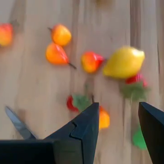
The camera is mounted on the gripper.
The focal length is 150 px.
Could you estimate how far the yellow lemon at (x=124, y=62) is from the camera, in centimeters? 19 cm.
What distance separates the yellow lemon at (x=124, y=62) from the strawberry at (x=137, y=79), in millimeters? 29 mm.
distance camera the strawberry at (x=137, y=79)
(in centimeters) 19 cm.
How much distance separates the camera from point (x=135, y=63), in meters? 0.19 m.
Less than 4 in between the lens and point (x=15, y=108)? No.
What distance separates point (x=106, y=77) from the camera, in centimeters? 23 cm.
